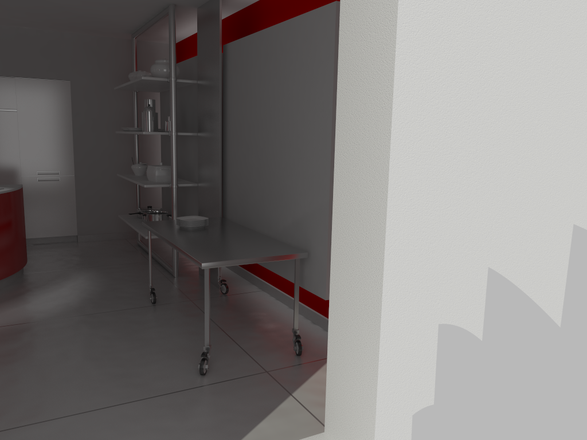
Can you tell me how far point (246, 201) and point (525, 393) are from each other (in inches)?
106

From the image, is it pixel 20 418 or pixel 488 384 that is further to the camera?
pixel 20 418

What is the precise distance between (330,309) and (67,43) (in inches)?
227

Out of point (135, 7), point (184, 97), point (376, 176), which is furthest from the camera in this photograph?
point (184, 97)

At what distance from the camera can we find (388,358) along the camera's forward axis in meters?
1.65

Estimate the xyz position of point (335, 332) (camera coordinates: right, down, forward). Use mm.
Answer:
(153, 409, 1847)

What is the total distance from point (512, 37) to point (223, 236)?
2493 mm

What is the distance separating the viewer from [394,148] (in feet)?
5.02

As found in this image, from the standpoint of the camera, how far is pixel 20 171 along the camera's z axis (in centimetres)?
616

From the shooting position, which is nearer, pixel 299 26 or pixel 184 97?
pixel 299 26

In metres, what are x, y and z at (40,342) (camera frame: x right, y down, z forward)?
(-1.72, 0.83, 3.45)

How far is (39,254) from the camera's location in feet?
19.4

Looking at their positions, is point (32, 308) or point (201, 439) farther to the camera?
point (32, 308)

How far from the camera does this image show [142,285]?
15.8 ft

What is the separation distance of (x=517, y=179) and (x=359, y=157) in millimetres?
610

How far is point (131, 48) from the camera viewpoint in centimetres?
655

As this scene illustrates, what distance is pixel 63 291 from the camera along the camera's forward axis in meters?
4.57

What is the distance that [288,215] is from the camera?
11.8ft

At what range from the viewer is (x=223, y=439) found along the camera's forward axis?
2.40 meters

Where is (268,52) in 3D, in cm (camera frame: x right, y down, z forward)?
(-18, -122, 372)

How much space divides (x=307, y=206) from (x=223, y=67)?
186cm

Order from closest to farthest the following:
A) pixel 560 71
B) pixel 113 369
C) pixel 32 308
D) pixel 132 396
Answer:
pixel 560 71 → pixel 132 396 → pixel 113 369 → pixel 32 308

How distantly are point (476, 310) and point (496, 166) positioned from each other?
52cm
